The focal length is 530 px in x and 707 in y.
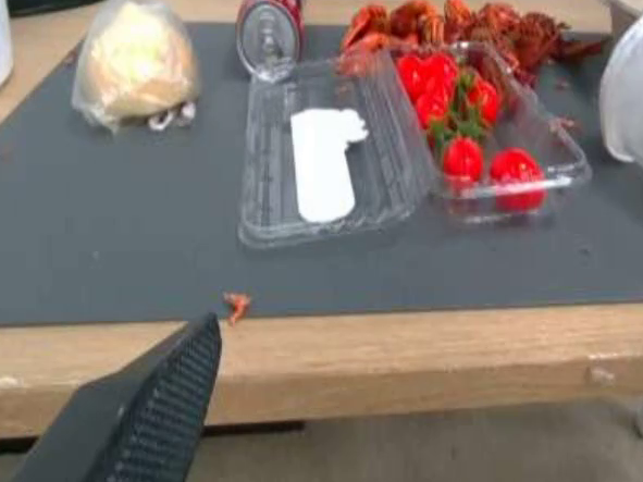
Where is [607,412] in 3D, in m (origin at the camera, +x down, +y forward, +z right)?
(0.313, 1.190, 0.692)

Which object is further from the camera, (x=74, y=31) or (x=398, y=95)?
(x=74, y=31)

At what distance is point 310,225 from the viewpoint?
11.78 inches

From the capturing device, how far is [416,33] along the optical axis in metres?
0.518

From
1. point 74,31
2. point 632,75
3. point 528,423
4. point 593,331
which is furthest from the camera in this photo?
point 528,423

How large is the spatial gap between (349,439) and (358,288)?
95.5 cm

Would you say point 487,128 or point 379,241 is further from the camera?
point 487,128

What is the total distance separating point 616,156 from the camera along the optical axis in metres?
0.358

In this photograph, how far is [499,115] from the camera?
1.297 feet

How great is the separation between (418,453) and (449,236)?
911mm

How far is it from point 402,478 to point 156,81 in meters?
0.876

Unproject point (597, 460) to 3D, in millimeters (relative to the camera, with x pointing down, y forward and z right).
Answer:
(368, 1095, 615)

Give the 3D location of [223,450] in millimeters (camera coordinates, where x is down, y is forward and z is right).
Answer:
(343, 1169, -208)

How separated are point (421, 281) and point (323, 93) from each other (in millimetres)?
201

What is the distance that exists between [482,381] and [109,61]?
12.25 inches

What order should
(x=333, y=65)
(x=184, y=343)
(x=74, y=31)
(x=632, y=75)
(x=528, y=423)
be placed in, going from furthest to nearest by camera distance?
(x=528, y=423) > (x=74, y=31) > (x=333, y=65) > (x=632, y=75) > (x=184, y=343)

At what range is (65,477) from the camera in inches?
2.98

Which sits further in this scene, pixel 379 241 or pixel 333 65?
pixel 333 65

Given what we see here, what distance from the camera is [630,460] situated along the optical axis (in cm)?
109.1

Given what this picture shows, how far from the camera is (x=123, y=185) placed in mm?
353

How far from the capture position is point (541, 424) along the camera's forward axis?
1.173 metres

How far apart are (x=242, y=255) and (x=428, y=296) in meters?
0.103

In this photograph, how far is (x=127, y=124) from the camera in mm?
413
